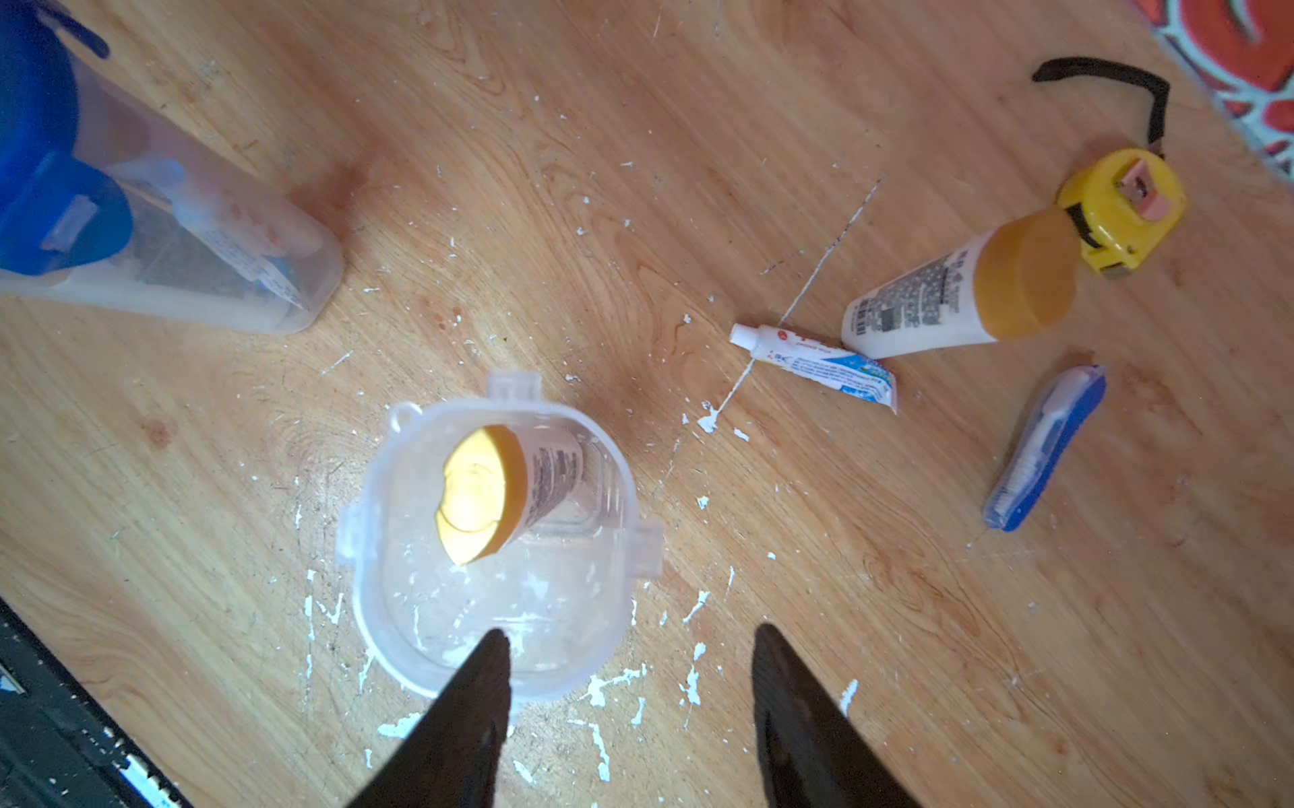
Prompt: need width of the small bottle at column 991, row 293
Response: The small bottle at column 991, row 293: about 3.7 centimetres.

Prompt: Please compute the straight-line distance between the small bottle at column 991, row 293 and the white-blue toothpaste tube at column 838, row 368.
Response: Approximately 9.3 centimetres.

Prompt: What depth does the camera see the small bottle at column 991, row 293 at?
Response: Roughly 16.6 centimetres from the viewpoint.

